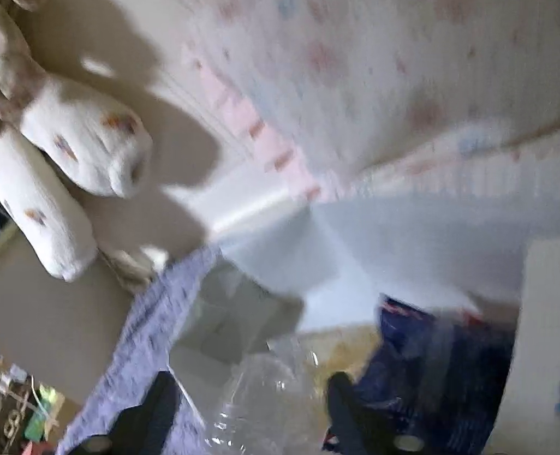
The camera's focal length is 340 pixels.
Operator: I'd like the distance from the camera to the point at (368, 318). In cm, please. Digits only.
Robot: 26.8
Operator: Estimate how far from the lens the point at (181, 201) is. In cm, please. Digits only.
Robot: 57.2
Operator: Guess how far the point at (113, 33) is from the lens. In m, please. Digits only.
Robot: 0.358
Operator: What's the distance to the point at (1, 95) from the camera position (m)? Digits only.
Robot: 0.296
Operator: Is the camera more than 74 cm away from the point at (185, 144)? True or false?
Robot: false
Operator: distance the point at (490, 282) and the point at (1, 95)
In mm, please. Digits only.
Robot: 527
